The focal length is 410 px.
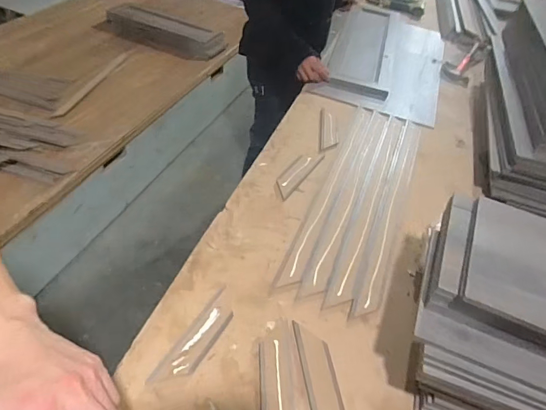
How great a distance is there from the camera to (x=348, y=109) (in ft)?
3.69

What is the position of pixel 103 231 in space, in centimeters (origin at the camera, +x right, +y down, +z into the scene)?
(-71.8, 11.3, 173.1)

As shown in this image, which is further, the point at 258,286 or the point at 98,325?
the point at 98,325

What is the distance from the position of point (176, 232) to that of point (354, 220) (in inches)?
48.04

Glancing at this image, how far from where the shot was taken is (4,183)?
1.48 m

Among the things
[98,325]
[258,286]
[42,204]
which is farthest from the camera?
[98,325]

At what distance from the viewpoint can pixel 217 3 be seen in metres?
2.37

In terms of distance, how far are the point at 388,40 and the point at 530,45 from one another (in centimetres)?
50.1

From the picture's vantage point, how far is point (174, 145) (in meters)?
2.11

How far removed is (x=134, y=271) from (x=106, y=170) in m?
0.44

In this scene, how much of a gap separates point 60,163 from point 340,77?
1104 mm

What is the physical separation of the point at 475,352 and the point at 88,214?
155.1 cm

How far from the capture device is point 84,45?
2252mm

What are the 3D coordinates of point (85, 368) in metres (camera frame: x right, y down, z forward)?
(-0.159, 0.139, 0.348)

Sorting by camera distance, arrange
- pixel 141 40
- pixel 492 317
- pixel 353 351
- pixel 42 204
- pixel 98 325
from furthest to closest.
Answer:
pixel 141 40
pixel 98 325
pixel 42 204
pixel 353 351
pixel 492 317

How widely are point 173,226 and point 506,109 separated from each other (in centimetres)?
139.6

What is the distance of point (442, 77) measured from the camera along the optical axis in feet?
4.21

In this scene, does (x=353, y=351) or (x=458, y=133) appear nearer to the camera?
(x=353, y=351)

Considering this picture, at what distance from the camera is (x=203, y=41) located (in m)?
2.10

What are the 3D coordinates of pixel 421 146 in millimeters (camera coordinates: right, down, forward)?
(402, -156, 1103)

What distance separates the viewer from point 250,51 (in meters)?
1.46

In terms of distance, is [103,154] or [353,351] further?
[103,154]

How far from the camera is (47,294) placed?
1540mm
